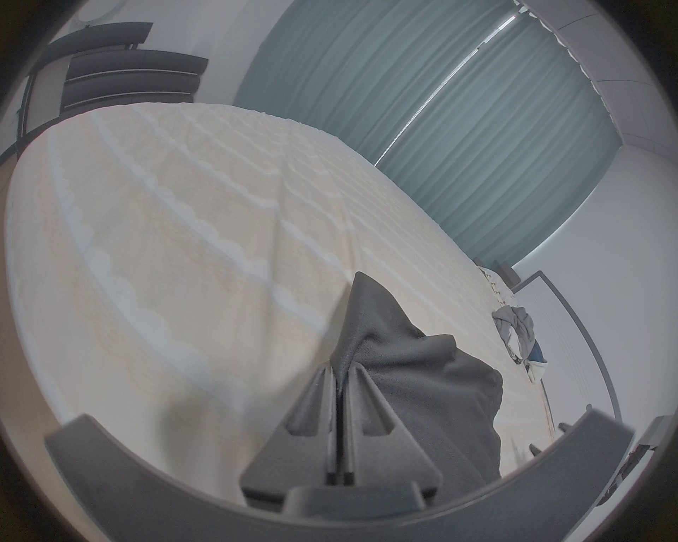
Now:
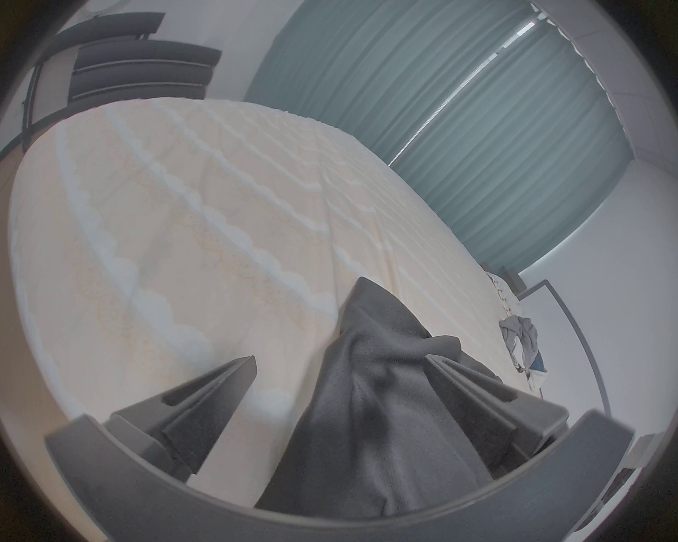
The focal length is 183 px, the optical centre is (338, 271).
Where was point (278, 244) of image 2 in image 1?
[221, 216]
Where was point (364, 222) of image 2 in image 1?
[327, 205]
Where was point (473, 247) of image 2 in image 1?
[464, 242]
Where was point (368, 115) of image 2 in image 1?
[353, 116]
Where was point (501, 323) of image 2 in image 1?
[494, 314]
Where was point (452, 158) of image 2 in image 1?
[438, 154]
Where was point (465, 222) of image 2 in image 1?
[455, 217]
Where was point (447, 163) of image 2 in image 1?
[434, 160]
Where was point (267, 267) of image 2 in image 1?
[204, 234]
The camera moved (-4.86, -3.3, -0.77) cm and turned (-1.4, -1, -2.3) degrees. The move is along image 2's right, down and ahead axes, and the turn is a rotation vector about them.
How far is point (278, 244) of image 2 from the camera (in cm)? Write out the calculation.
In image 1: (221, 216)
Lens distortion: too large to triangulate
Depth ≈ 15.1 cm
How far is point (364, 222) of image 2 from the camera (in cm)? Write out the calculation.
In image 1: (327, 205)
Lens distortion: small
With the camera's turn undone = (327, 205) rotated by (1.4, 1, 2.3) degrees = (333, 200)
Disparity in x = 333 - 364 = -31 px
Pixels from centre = 333 - 338 = -5 px
Depth = (focal length · move right - pixels from centre · move ahead) / disparity = (183 · (-4.86) - (-5) · (-0.77)) / (-31) = (-889.38 - 3.85) / (-31) = -893.23 / (-31) = 28.8 cm
